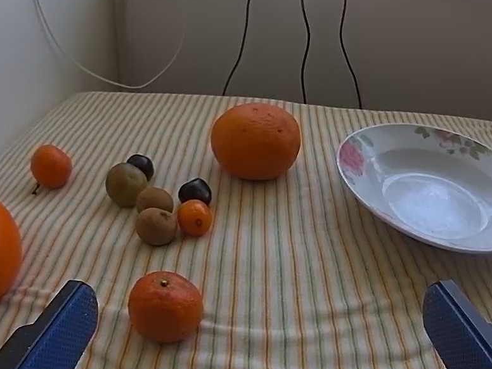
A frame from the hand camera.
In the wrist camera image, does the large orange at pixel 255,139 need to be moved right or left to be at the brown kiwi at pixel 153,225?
left

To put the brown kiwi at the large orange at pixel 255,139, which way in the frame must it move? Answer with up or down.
up

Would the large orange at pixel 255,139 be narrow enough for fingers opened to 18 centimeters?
yes

